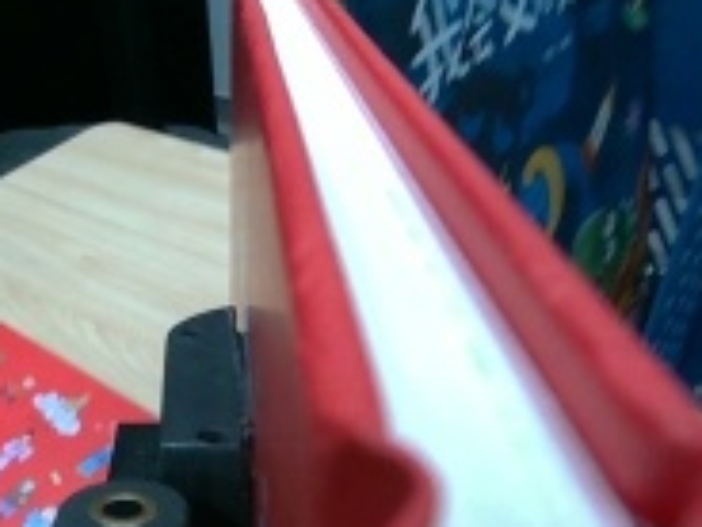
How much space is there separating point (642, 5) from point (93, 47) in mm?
1590

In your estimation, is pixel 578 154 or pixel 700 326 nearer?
pixel 578 154

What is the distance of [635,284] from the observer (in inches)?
17.74

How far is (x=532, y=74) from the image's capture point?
32.1 cm

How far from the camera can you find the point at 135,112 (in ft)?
5.822

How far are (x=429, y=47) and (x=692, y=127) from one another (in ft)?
0.685

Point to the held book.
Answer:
(474, 421)

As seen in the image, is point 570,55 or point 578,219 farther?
point 578,219

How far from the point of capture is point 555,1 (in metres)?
0.327

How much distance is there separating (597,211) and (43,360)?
0.302 metres

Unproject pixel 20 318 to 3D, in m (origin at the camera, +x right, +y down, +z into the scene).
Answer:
(-0.222, 0.037, 0.529)

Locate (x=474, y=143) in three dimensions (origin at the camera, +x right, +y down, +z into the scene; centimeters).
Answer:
(4.0, -4.0, 29.4)

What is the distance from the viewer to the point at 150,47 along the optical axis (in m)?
1.729

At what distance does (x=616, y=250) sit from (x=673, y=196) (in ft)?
0.158

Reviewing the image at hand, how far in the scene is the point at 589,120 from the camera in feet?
1.213

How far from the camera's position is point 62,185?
0.681 metres

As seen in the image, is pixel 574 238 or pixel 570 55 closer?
pixel 570 55

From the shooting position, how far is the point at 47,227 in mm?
627
